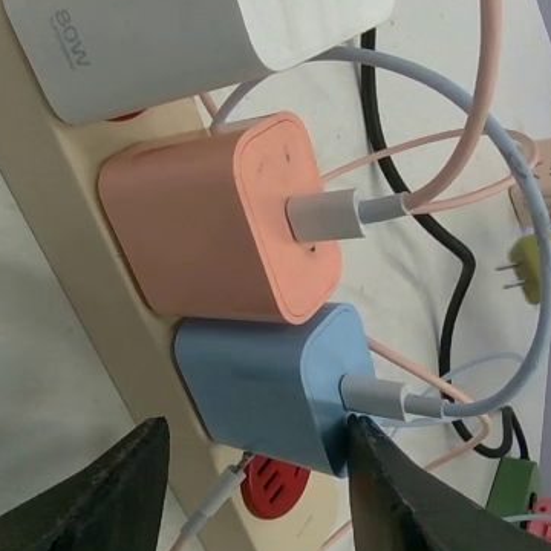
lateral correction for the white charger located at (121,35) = left
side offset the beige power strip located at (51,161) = left 44mm
